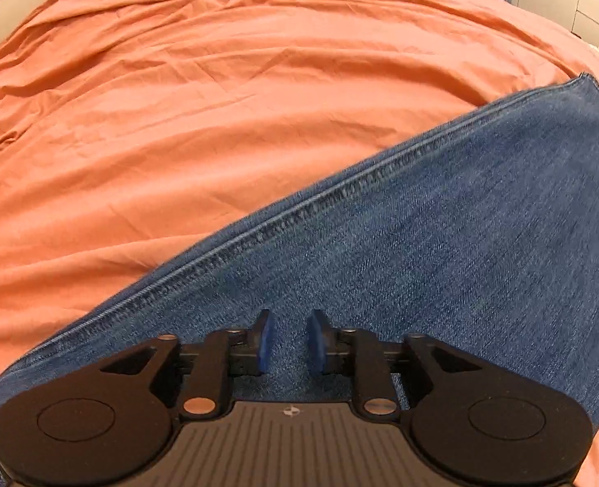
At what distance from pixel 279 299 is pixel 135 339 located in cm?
8.7

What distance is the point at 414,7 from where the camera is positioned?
357 mm

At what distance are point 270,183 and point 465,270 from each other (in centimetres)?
13.5

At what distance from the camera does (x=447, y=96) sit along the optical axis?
0.785 ft

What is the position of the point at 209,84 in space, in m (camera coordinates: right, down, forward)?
(-0.094, -0.168, 0.283)

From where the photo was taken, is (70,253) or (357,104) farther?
(357,104)

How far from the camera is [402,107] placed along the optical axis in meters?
0.232

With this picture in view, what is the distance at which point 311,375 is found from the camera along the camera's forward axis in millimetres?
135

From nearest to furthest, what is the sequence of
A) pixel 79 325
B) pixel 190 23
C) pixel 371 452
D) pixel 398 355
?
pixel 371 452 < pixel 398 355 < pixel 79 325 < pixel 190 23

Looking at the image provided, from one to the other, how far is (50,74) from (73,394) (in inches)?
24.30

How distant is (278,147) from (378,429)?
20.3 cm

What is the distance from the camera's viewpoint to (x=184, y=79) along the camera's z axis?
301 mm

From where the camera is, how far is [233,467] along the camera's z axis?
4.3 cm

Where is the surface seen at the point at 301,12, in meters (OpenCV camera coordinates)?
(0.006, -0.363, 0.381)

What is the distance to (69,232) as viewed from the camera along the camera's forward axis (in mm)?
198

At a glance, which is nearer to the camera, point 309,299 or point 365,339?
point 365,339

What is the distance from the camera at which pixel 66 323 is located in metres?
0.165

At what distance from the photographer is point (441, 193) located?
0.178 metres

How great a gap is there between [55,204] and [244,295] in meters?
0.220

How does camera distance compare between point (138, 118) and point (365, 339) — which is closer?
point (365, 339)

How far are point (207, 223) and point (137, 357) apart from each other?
12.3 cm

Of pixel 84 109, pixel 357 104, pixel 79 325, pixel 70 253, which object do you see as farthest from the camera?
pixel 84 109

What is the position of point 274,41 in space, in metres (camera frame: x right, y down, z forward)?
(-0.029, -0.248, 0.316)
